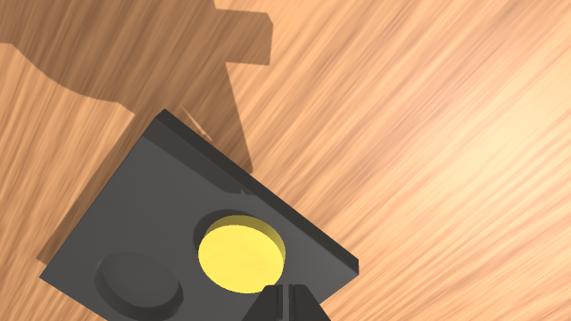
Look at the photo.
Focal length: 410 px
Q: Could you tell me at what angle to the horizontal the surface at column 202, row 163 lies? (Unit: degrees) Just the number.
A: 0
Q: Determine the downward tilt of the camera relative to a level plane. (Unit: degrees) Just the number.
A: 62
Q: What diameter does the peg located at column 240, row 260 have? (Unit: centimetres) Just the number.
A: 4
